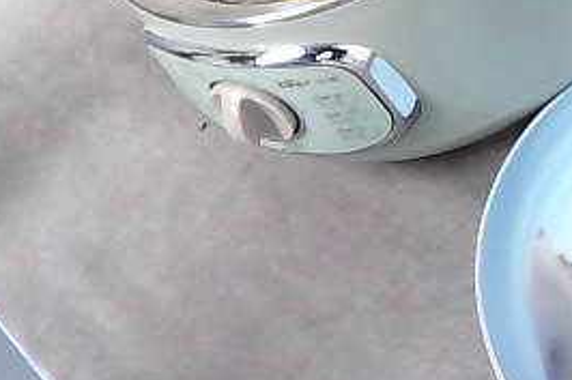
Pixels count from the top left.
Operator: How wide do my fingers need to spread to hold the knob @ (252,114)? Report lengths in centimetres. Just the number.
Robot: 3.8
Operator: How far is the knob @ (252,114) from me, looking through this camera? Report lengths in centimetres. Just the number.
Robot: 39.6
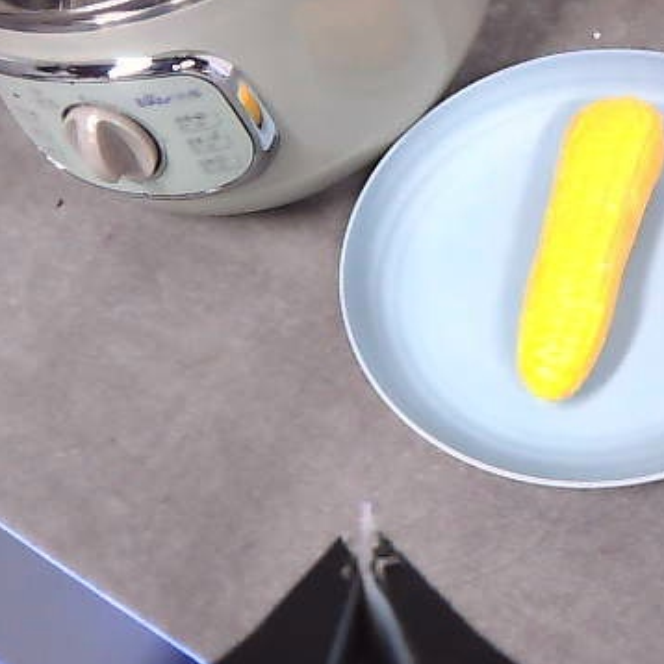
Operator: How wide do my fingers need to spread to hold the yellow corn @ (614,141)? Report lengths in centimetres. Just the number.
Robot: 3.4
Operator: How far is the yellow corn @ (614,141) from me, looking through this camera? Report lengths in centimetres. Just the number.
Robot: 33.4
